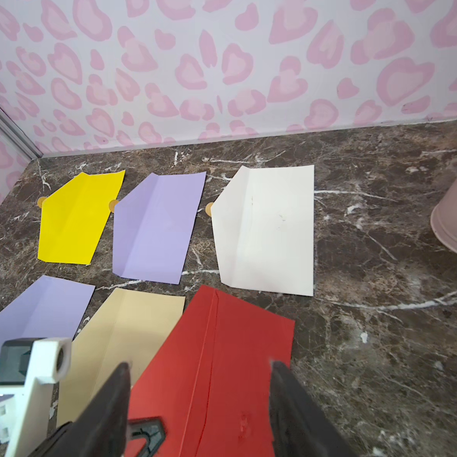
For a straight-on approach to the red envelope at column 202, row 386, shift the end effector 0.2 centimeters right and 12.5 centimeters down.
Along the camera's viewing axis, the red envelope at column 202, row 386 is 22.3 centimeters out.
